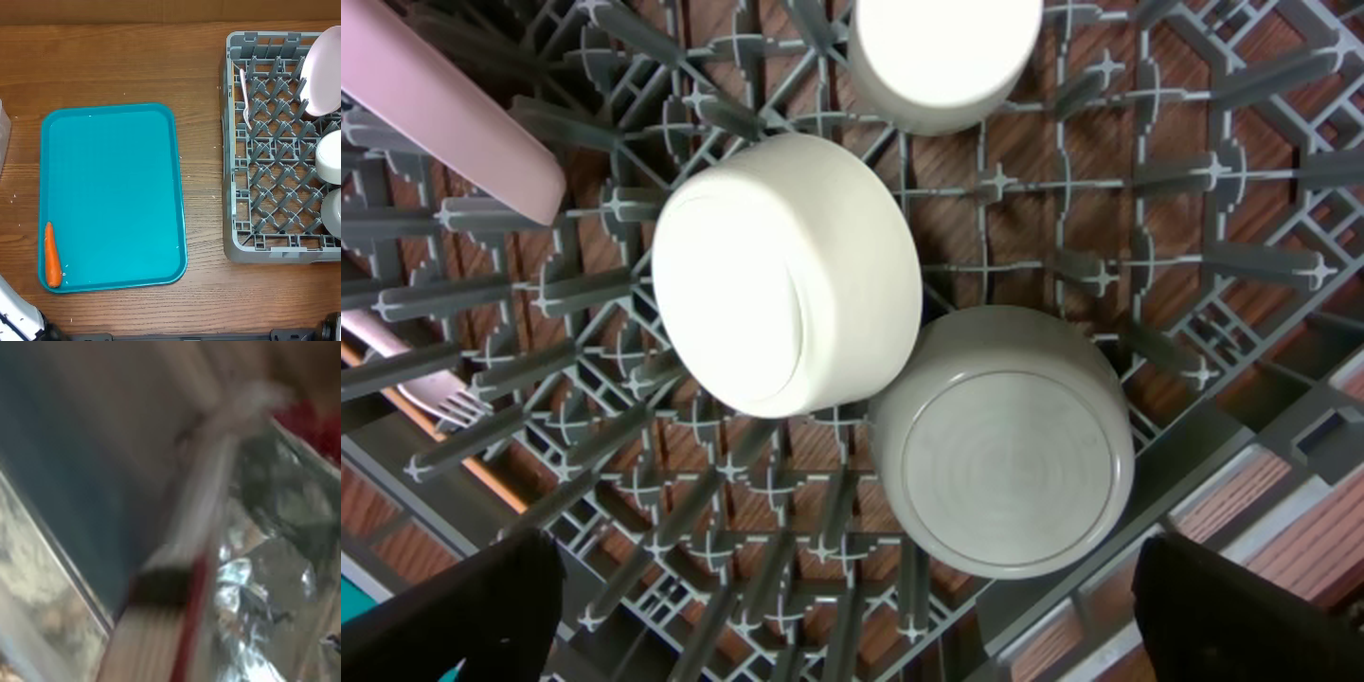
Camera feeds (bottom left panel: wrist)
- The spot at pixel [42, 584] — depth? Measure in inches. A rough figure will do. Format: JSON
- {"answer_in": 8}
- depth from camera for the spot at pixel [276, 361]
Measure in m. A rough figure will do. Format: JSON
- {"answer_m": 0.16}
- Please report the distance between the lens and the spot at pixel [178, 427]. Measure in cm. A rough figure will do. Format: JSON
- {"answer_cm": 17}
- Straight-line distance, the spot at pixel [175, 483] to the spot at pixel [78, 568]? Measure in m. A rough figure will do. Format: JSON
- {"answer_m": 0.05}
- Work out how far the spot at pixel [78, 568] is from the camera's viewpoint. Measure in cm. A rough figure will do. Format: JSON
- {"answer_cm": 20}
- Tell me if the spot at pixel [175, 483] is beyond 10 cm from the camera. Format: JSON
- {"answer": true}
